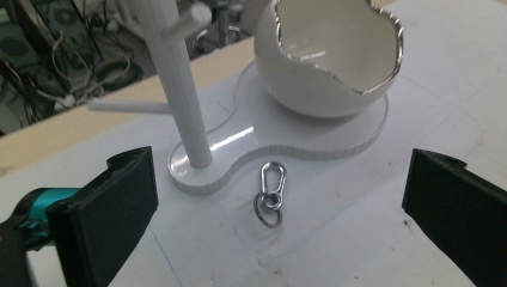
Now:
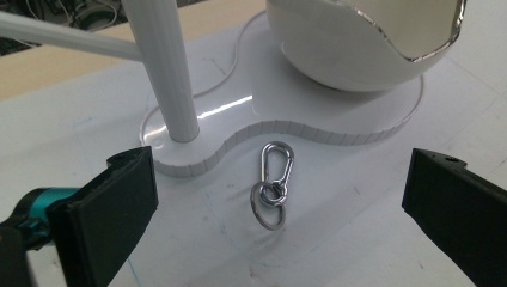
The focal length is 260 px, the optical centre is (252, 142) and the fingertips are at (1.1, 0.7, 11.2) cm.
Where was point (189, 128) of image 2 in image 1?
[204, 156]
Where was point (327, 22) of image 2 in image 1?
[296, 73]
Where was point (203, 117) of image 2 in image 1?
[215, 149]
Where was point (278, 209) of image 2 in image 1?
[276, 213]
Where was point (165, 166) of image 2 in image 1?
[188, 187]
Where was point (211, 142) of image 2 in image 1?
[221, 166]
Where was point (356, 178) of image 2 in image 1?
[337, 185]
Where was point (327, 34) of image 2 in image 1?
[298, 81]
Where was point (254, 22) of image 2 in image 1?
[248, 70]
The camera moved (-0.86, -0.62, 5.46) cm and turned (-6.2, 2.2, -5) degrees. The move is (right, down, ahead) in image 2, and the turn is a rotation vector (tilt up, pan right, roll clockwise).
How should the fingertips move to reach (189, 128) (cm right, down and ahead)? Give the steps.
In image 1: (204, 156)
Lens distortion: small
Without the rotation = (204, 156) rotated by (6.2, -2.2, 5) degrees = (194, 123)
Parallax in x = 194 − 189 = 5 px, too small to triangulate
Depth by eye ≈ 16.2 cm
Right of the camera = (x − centre x) × depth / focal length = (189 − 252) × 16.2 / 260 = -3.9 cm
Down from the camera = (y − centre y) × depth / focal length = (128 − 142) × 16.2 / 260 = -0.9 cm
From the fingertips = (right, down, depth) − fingertips = (-3.9, -0.9, 16.2) − (1.1, 0.7, 11.2) = (-5.0, -1.6, 5.0) cm
Between the fingers? no
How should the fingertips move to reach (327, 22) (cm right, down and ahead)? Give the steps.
In image 1: (296, 73)
Lens distortion: small
Without the rotation = (296, 73) rotated by (6.2, -2.2, 5) degrees = (294, 46)
Parallax in x = 294 − 327 = -33 px
Pixels from centre = 294 − 252 = 42 px
Depth = (focal length × move right − pixels from centre × move ahead) / parallax = (260 × (-0.86) − 42 × 5.46) / (-33) = (-223.6 − 229.32) / (-33) = -452.92 / (-33) = 13.7 cm
Right of the camera = (x − centre x) × depth / focal length = (327 − 252) × 13.7 / 260 = 4.0 cm
Down from the camera = (y − centre y) × depth / focal length = (22 − 142) × 13.7 / 260 = -6.3 cm
From the fingertips = (right, down, depth) − fingertips = (4.0, -6.3, 13.7) − (1.1, 0.7, 11.2) = (2.9, -7.0, 2.5) cm
Between the fingers? no
